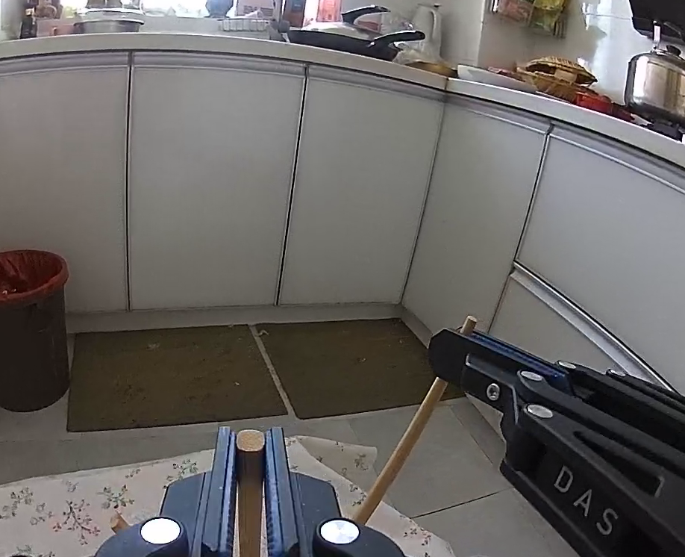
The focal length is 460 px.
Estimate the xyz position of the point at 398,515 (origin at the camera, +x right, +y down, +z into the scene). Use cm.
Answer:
(8.0, 28.5, 51.1)

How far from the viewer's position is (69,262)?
98.2cm

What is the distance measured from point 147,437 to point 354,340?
68.1 centimetres

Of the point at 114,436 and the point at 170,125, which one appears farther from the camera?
the point at 170,125

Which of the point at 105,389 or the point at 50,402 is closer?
the point at 50,402

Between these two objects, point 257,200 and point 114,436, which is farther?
point 257,200

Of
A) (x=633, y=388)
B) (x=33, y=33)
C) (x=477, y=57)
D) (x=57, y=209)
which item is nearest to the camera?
(x=633, y=388)

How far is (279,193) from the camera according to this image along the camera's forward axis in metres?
1.13

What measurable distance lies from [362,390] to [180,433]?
47.7 centimetres

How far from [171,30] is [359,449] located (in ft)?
4.56

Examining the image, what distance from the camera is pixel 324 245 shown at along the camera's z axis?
1255 millimetres

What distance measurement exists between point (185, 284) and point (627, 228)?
1.03 meters

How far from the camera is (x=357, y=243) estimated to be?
1.29 meters

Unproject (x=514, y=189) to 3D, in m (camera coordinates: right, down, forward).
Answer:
(0.401, -0.209, 1.000)

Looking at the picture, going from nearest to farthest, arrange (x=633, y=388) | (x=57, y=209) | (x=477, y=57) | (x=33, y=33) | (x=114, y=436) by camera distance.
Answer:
(x=633, y=388) < (x=114, y=436) < (x=57, y=209) < (x=33, y=33) < (x=477, y=57)

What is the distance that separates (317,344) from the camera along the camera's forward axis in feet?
4.26

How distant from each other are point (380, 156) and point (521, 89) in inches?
19.49

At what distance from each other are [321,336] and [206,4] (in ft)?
3.93

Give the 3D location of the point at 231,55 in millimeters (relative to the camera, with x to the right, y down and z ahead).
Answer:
(-226, -509, 934)

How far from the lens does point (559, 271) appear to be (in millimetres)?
887

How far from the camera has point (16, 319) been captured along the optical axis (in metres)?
0.71

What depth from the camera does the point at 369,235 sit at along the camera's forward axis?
4.252 ft

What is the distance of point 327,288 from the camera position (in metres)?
1.33
